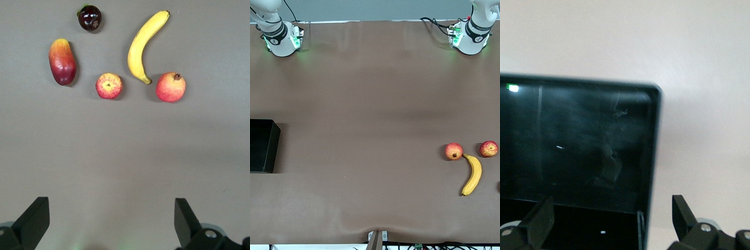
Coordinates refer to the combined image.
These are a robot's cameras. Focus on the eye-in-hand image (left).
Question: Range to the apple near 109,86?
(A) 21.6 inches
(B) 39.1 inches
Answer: (A)

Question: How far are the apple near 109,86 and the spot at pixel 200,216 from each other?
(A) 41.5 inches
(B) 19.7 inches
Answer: (B)

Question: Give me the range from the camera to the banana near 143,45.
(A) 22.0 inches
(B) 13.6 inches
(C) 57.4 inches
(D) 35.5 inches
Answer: (A)

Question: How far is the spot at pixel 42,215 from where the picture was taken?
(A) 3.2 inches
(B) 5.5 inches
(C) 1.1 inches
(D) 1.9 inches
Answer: (B)

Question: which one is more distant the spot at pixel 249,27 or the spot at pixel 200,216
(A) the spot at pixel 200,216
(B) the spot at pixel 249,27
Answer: (A)

